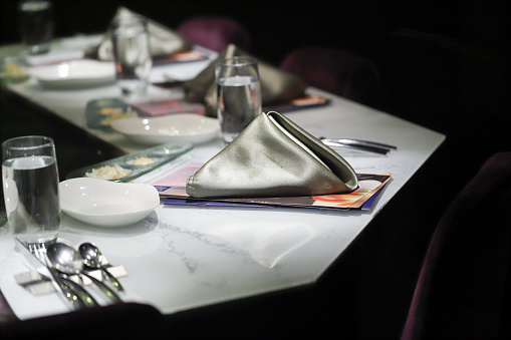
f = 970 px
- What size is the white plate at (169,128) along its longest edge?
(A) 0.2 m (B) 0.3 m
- A
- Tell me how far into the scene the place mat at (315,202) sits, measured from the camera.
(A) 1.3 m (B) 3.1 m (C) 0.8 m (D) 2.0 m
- A
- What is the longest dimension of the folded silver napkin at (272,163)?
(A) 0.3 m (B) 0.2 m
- B
